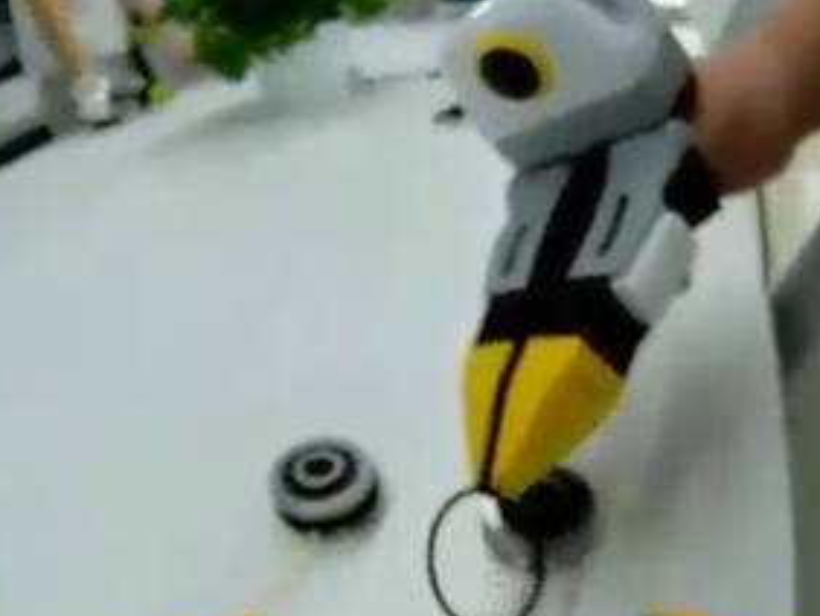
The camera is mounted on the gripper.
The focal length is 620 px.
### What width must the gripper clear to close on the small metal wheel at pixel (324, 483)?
I'd put it at 42 mm.

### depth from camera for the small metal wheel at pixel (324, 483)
About 225 mm.

